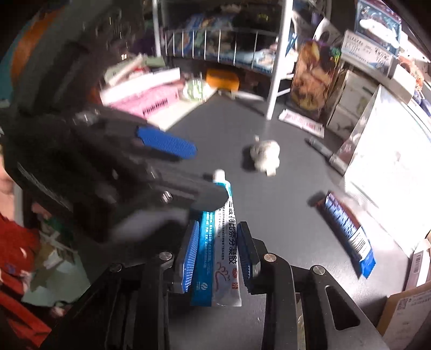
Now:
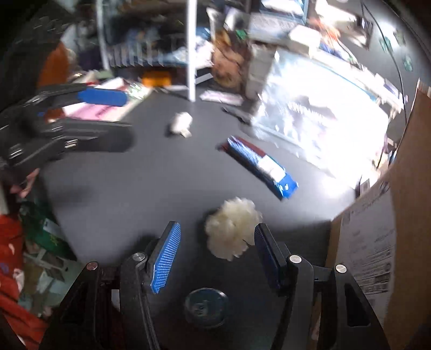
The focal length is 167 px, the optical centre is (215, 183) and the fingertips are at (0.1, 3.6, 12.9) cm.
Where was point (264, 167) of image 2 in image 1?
[356, 241]
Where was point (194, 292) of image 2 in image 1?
out of view
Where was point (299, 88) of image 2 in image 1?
[394, 142]
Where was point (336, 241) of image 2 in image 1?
[387, 323]
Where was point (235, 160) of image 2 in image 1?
[326, 223]
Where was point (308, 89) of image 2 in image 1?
[401, 145]
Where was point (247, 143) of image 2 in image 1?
[343, 207]
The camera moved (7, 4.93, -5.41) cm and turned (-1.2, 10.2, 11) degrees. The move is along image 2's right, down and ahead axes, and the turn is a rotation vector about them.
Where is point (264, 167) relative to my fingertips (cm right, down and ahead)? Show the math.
Match in image 1: (356, 241)
Lens distortion: too large to triangulate
Estimated depth ≈ 19.7 cm
Right of the camera ≈ 6.0 cm
Down from the camera ≈ -2.0 cm
From the fingertips = (right, down, depth) - fingertips = (6.0, -2.0, 19.7) - (0.1, 3.6, 12.9) = (5.9, -5.6, 6.8) cm
Is that point where the fingertips would close? no
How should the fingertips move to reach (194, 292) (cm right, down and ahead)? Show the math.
Match in image 1: out of view, so can't triangulate
Estimated depth ≈ 11.6 cm
Right of the camera ≈ -1.7 cm
Down from the camera ≈ 9.0 cm
From the fingertips = (right, down, depth) - fingertips = (-1.7, 9.0, 11.6) - (0.1, 3.6, 12.9) = (-1.8, 5.4, -1.3) cm
Is that point where the fingertips would close? no
